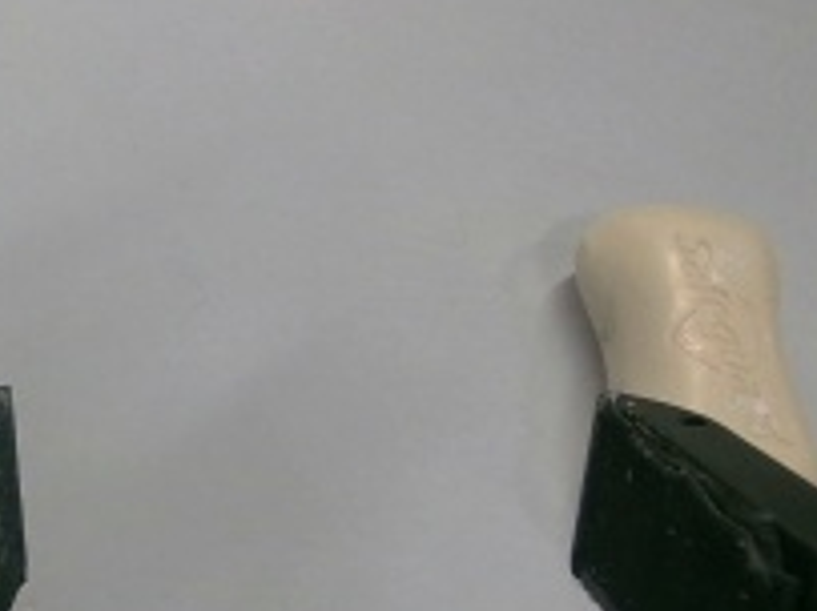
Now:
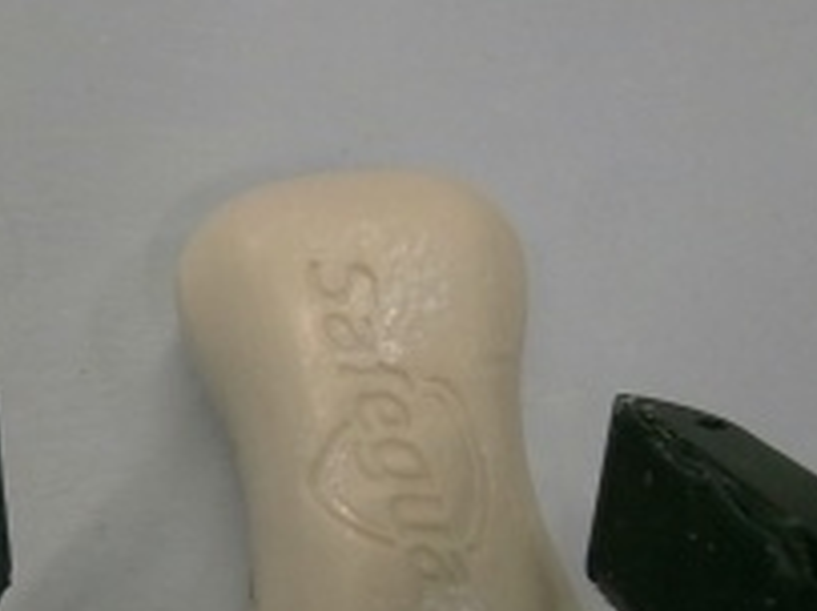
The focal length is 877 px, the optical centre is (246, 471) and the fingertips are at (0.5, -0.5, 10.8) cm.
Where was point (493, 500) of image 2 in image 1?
[771, 363]
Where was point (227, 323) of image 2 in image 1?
[619, 259]
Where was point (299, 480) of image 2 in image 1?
[666, 334]
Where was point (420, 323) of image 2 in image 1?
[735, 272]
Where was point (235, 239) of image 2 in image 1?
[628, 220]
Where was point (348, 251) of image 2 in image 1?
[696, 232]
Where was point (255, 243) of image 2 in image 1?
[642, 221]
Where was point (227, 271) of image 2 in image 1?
[623, 233]
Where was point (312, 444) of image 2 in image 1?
[676, 317]
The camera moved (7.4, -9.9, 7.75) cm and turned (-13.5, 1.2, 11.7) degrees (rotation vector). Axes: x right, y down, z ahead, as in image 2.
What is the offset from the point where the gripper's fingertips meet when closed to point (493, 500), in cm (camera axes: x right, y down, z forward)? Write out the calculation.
In image 1: (771, 363)
Lens distortion: small
With the camera's turn undone = (771, 363) rotated by (13.5, -1.2, -11.7) degrees = (728, 34)
Parallax in y = 34 - 500 = -466 px
Pixels from centre = 34 - 471 = -437 px
Depth = (focal length × move down - pixels from centre × move ahead) / parallax = (877 × (-9.9) - (-437) × 7.75) / (-466) = (-8682.3 - (-3386.75)) / (-466) = -5295.55 / (-466) = 11.4 cm
Right of the camera = (x - centre x) × depth / focal length = (493 - 246) × 11.4 / 877 = 3.2 cm
Down from the camera = (y - centre y) × depth / focal length = (500 - 471) × 11.4 / 877 = 0.4 cm
Offset = (right, down, depth) - fingertips = (3.2, 0.4, 11.4) - (0.5, -0.5, 10.8) = (2.7, 0.9, 0.6) cm
Between the fingers? maybe
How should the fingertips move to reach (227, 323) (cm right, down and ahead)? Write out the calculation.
In image 1: (619, 259)
Lens distortion: small
With the camera's turn undone = (619, 259) rotated by (13.5, -1.2, -11.7) degrees = (557, -53)
Parallax in y = -53 - 323 = -376 px
Pixels from centre = -53 - 471 = -524 px
Depth = (focal length × move down - pixels from centre × move ahead) / parallax = (877 × (-9.9) - (-524) × 7.75) / (-376) = (-8682.3 - (-4061)) / (-376) = -4621.3 / (-376) = 12.3 cm
Right of the camera = (x - centre x) × depth / focal length = (227 - 246) × 12.3 / 877 = -0.3 cm
Down from the camera = (y - centre y) × depth / focal length = (323 - 471) × 12.3 / 877 = -2.1 cm
Offset = (right, down, depth) - fingertips = (-0.3, -2.1, 12.3) - (0.5, -0.5, 10.8) = (-0.8, -1.6, 1.5) cm
Between the fingers? no
